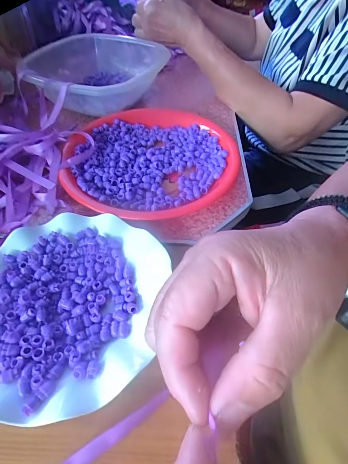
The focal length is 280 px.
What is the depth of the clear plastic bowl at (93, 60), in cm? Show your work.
Opposite edges: (17, 65), (166, 65)
Real size ≈ 25.7 cm
Size in the image = 166 - 17 = 149 px
Distance from the camera = focal length · real size / size in the image = 280 · 25.7 / 149 = 48.3 cm
